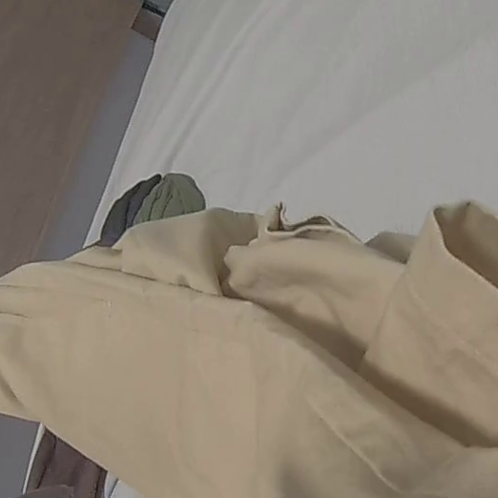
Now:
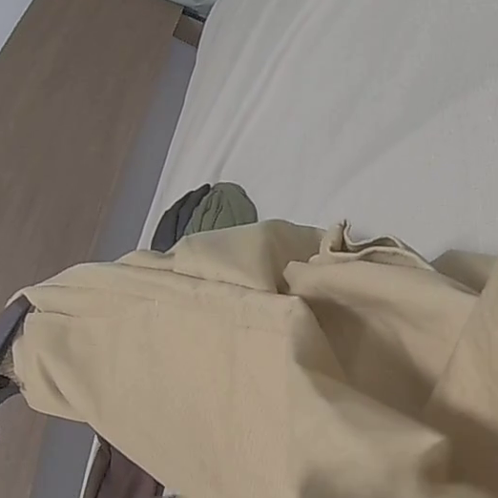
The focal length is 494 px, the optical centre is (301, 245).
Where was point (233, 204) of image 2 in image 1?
[182, 193]
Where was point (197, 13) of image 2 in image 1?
[157, 8]
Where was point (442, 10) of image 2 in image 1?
[386, 13]
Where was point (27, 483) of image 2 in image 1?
out of view
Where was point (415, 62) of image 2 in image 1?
[358, 62]
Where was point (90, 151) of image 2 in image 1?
[43, 140]
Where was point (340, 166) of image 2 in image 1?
[284, 158]
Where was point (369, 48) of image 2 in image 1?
[318, 47]
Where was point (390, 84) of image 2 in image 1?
[334, 82]
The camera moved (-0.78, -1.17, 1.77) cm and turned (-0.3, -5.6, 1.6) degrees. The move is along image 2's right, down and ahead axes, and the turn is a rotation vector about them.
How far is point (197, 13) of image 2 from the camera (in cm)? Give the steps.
Match in image 1: (157, 8)
Lens distortion: too large to triangulate
Depth by eye ≈ 137.7 cm
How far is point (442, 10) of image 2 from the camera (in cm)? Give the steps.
Match in image 1: (386, 13)
Lens distortion: too large to triangulate
Depth by eye ≈ 34.1 cm
